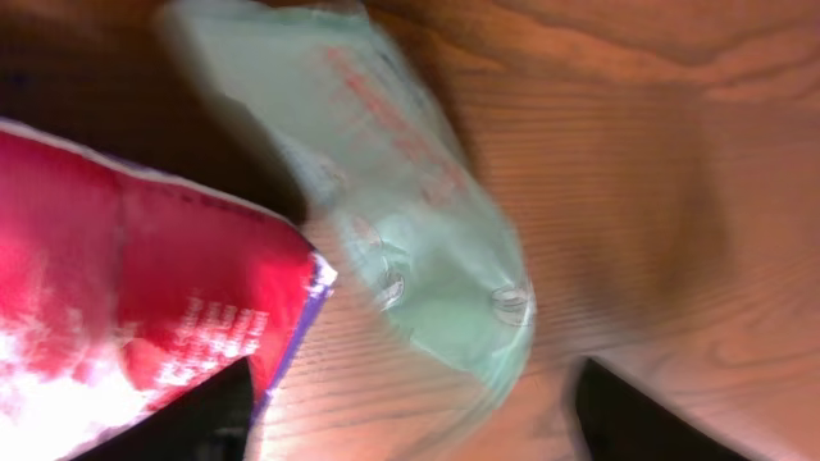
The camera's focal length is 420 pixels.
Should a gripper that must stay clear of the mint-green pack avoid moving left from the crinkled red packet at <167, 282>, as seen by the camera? No.
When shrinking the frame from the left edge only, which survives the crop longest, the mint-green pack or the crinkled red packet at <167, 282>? The mint-green pack.
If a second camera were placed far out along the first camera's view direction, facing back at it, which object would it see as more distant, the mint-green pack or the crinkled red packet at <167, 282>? The crinkled red packet.
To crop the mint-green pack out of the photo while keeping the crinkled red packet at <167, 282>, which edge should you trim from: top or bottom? Top.
